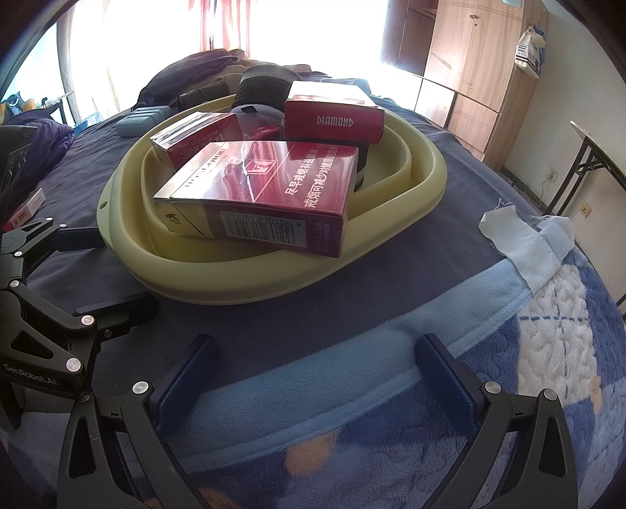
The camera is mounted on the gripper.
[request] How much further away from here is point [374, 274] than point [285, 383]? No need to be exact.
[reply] 4 centimetres behind.
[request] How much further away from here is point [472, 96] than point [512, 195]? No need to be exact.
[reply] 79 centimetres behind.
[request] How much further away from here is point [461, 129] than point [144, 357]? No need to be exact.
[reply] 105 centimetres behind.
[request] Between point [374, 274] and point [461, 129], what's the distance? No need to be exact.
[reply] The distance is about 162 centimetres.
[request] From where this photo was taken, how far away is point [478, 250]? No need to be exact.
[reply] That's 13 centimetres.
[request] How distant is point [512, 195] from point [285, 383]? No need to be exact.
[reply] Straight line: 23 centimetres.
